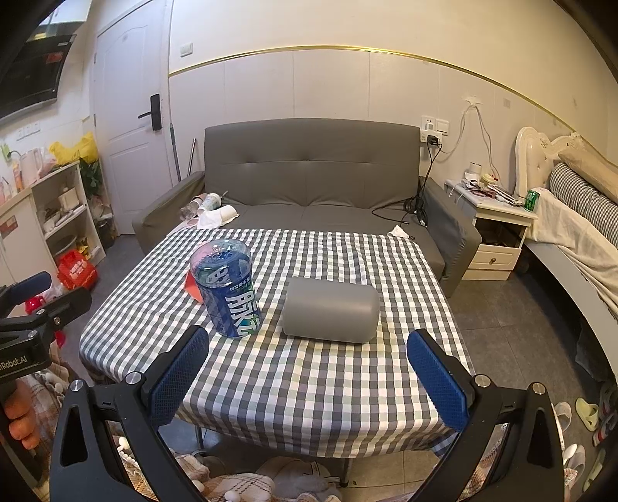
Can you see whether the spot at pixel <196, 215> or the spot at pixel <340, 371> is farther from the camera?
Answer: The spot at pixel <196, 215>
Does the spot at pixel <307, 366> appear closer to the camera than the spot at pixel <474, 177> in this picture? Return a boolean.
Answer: True
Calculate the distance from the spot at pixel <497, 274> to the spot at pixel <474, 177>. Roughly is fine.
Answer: 575 mm
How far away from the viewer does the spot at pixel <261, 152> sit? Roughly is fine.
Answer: 1121 mm
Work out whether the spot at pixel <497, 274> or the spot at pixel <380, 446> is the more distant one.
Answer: The spot at pixel <497, 274>
